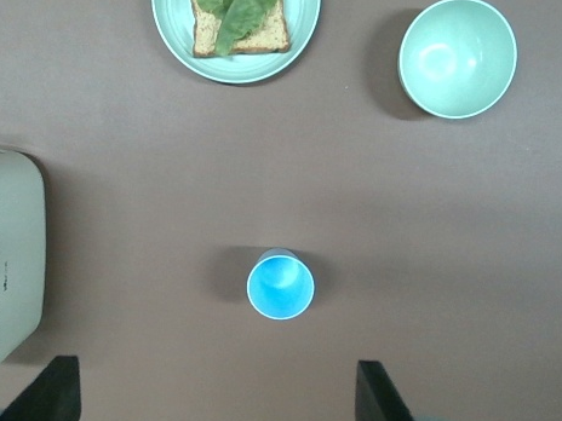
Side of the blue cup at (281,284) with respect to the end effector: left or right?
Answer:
right
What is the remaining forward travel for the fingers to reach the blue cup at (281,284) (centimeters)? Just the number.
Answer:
43.4
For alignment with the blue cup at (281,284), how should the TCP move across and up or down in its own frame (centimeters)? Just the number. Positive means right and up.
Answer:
(5.2, -7.4)
